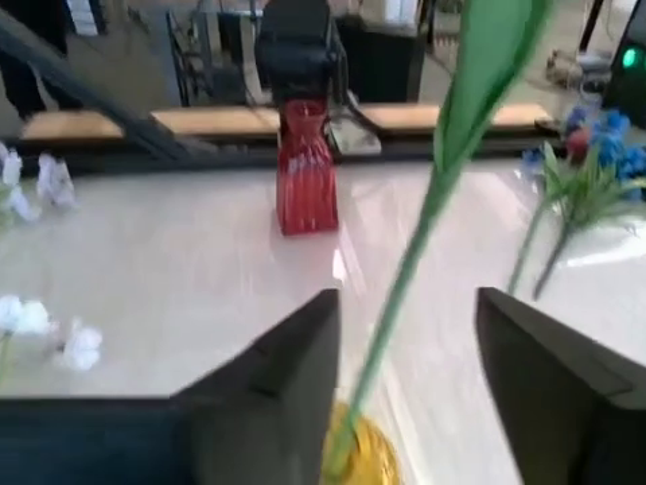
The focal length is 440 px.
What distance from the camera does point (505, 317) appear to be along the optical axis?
0.281 feet

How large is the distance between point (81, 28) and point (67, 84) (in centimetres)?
152.0

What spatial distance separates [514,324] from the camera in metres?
0.08

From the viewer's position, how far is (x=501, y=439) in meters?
0.25

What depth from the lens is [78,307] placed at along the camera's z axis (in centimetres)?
34.1

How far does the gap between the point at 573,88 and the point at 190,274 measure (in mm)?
3771

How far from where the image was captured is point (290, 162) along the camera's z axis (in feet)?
1.22

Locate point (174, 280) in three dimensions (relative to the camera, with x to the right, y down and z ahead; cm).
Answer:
(-11.8, 3.1, 36.3)

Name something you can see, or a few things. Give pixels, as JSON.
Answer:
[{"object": "vase", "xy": [366, 456]}]

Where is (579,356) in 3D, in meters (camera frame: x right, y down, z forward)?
(0.042, 0.019, 0.068)

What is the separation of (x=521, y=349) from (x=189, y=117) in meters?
0.60

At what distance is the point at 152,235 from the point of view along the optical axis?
1.356 feet

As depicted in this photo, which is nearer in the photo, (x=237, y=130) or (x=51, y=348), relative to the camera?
(x=51, y=348)

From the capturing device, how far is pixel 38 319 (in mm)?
256

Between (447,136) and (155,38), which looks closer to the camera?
(447,136)

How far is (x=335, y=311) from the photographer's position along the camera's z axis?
0.10 metres

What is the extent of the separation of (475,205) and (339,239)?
0.16 meters

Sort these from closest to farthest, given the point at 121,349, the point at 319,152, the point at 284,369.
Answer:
the point at 284,369, the point at 121,349, the point at 319,152
